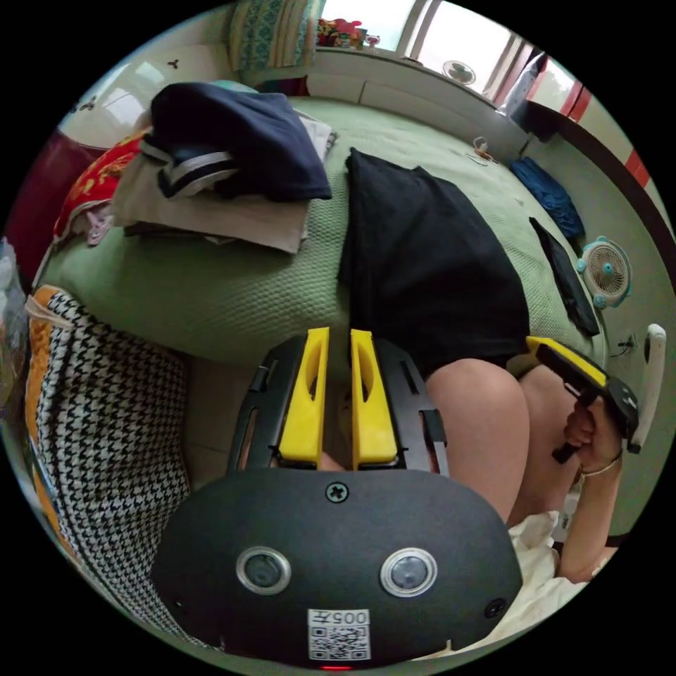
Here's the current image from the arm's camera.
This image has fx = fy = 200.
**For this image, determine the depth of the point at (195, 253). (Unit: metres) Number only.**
0.205

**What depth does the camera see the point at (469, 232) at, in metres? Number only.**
0.253

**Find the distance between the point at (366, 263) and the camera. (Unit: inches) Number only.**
9.2

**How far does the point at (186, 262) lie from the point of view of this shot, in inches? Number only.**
8.0

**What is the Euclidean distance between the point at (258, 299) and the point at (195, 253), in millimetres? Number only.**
120

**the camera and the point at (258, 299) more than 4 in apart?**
Yep.

